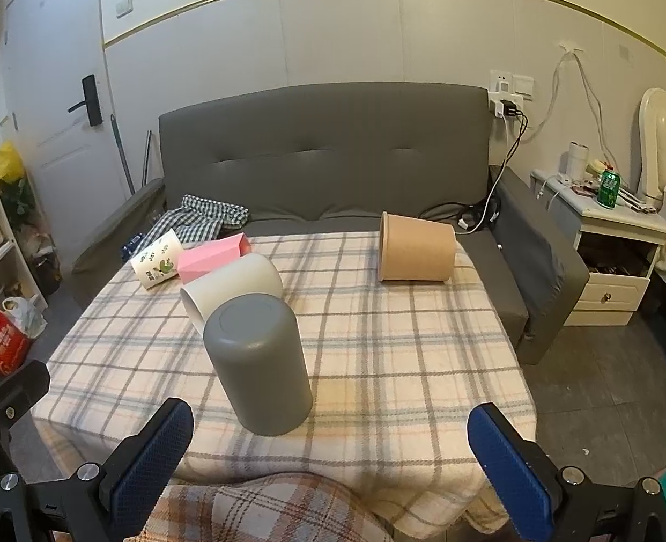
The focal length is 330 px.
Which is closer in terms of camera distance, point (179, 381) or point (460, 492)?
point (460, 492)

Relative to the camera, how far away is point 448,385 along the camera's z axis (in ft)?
0.905

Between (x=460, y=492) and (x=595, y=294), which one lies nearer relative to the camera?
(x=460, y=492)

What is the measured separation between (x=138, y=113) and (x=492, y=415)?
1510 millimetres

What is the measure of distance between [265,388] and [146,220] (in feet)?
3.641

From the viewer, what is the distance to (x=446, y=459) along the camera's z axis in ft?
0.699

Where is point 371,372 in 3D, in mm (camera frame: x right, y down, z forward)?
(36, 94, 298)

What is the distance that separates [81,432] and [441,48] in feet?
4.177

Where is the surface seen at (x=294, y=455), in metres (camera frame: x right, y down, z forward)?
(-0.030, 0.140, 0.223)

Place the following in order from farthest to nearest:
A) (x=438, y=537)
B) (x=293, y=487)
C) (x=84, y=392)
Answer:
(x=438, y=537), (x=84, y=392), (x=293, y=487)

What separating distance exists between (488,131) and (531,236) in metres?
0.424

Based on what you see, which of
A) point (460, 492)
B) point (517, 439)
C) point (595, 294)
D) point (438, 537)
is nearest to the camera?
point (517, 439)

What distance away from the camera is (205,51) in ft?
3.145

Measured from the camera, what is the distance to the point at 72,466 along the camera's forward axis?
0.251 meters

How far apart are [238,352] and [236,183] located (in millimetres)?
996

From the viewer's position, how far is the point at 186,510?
0.153m

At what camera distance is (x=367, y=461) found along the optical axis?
0.707 ft

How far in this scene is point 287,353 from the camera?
0.215 m

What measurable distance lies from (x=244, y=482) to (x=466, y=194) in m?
1.010

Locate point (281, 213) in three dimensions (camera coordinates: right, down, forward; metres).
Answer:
(-0.173, -0.196, 1.108)

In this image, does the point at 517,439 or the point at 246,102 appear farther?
the point at 246,102

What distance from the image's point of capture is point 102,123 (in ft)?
3.699

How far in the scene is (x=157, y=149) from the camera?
3.833 ft
